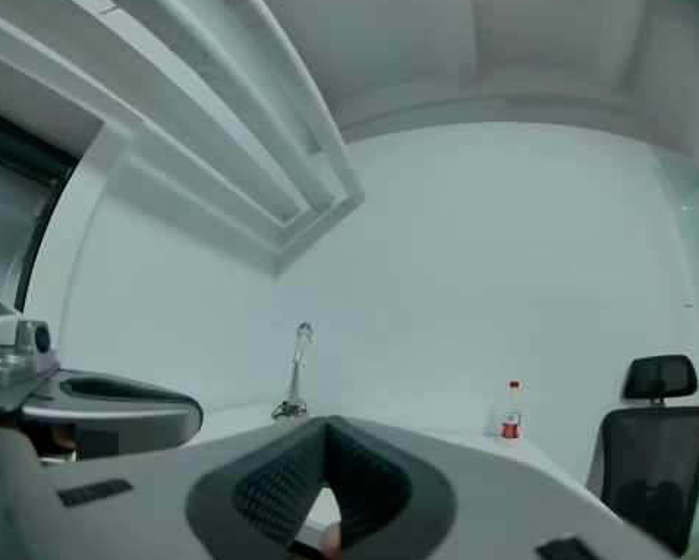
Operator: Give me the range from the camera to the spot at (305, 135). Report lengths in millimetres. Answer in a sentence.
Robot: The distance from the camera to the spot at (305, 135) is 1511 millimetres.
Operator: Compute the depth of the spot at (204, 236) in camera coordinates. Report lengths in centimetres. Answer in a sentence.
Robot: Looking through the camera, the spot at (204, 236) is about 83.9 centimetres away.
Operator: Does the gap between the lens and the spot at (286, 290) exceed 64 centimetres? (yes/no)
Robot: yes
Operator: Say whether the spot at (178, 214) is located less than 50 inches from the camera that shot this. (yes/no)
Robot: yes
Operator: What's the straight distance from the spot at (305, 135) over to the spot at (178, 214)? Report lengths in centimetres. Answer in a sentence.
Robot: Taking depth into account, the spot at (305, 135) and the spot at (178, 214) are 118.5 centimetres apart.
